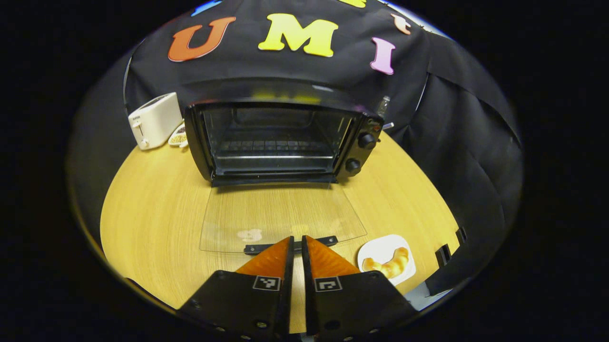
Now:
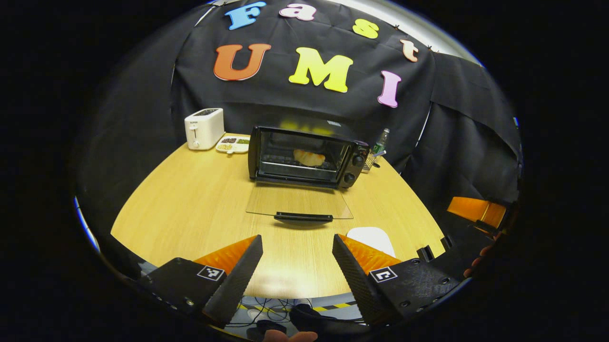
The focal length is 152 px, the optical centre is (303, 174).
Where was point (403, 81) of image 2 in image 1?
[397, 49]
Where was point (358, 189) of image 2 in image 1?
[362, 177]
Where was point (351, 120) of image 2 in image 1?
[341, 87]
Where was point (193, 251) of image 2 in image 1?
[168, 294]
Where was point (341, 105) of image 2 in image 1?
[327, 70]
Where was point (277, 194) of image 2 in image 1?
[248, 201]
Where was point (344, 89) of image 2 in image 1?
[329, 53]
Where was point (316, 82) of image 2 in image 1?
[293, 47]
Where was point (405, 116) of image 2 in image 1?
[401, 84]
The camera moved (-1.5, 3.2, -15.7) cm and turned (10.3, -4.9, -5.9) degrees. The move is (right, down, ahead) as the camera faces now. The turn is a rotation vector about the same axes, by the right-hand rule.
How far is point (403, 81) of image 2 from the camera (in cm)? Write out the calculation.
Same point in image 1: (397, 49)
Lens distortion: too large to triangulate
Estimated depth ≈ 64.1 cm
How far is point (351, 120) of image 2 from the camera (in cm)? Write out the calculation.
Same point in image 1: (341, 87)
Lens distortion: too large to triangulate
Estimated depth ≈ 79.7 cm
